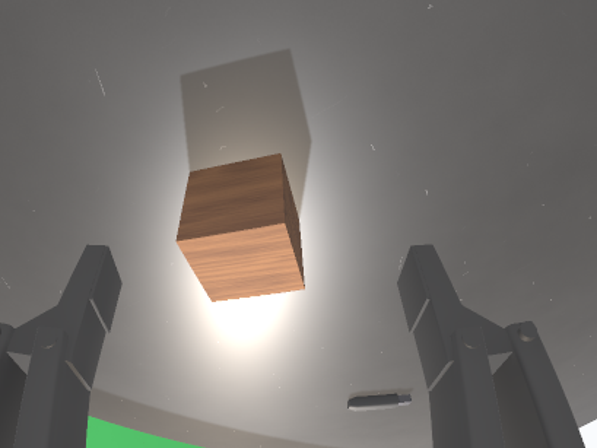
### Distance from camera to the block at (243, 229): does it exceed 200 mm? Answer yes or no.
No

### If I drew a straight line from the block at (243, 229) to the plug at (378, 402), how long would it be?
Roughly 257 mm.

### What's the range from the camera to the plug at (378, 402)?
The depth is 325 mm.

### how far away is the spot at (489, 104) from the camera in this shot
The spot at (489, 104) sits about 142 mm away.

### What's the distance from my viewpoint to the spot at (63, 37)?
112 mm.

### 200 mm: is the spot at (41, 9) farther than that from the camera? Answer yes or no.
No

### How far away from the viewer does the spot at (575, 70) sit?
I'd say 132 mm.

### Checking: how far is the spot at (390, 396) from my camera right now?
The spot at (390, 396) sits about 329 mm away.

